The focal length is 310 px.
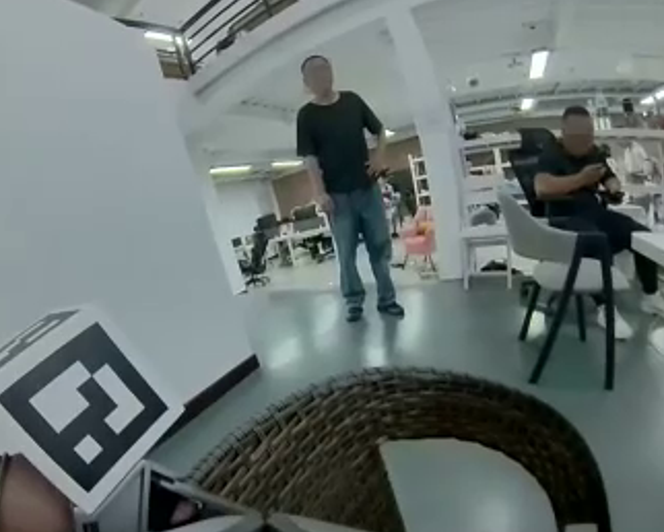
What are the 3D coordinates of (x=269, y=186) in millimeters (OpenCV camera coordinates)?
(-1444, -1936, 7573)

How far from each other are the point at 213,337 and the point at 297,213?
549.2 centimetres

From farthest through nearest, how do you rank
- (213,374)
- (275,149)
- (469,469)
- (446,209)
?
(275,149)
(446,209)
(213,374)
(469,469)

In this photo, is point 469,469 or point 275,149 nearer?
point 469,469

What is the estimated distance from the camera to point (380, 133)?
2.26 meters

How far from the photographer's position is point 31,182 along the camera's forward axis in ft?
2.76

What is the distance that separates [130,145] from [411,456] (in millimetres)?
1734

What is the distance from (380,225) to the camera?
2.26 meters

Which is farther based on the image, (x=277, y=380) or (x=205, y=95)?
(x=205, y=95)

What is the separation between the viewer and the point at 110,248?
1107 mm

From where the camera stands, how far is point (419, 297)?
258.2 centimetres

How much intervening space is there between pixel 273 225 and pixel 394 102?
10.822 ft

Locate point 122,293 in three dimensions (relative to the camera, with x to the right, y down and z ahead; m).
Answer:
(-0.863, 0.073, 1.122)

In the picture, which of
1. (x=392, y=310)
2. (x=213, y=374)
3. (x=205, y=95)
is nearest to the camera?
(x=213, y=374)

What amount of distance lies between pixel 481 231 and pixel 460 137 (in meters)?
0.85

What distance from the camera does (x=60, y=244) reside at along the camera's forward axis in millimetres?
913

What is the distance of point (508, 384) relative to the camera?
1236mm

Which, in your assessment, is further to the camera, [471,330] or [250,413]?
[471,330]

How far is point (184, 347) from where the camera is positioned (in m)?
1.37

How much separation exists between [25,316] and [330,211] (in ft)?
6.16

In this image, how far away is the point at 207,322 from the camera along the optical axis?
1.54 meters

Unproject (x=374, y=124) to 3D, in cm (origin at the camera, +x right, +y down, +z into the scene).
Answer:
(30.6, -98.1, 223.1)

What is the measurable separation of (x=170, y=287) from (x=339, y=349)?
3.478 feet
